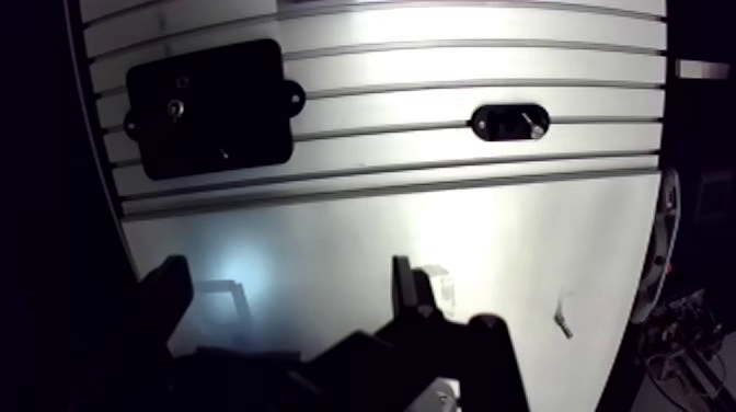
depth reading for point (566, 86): 47.8 cm.
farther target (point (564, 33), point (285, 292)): Point (285, 292).
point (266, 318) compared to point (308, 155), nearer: Point (308, 155).
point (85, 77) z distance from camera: 44.7 cm.
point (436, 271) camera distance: 56.6 cm.
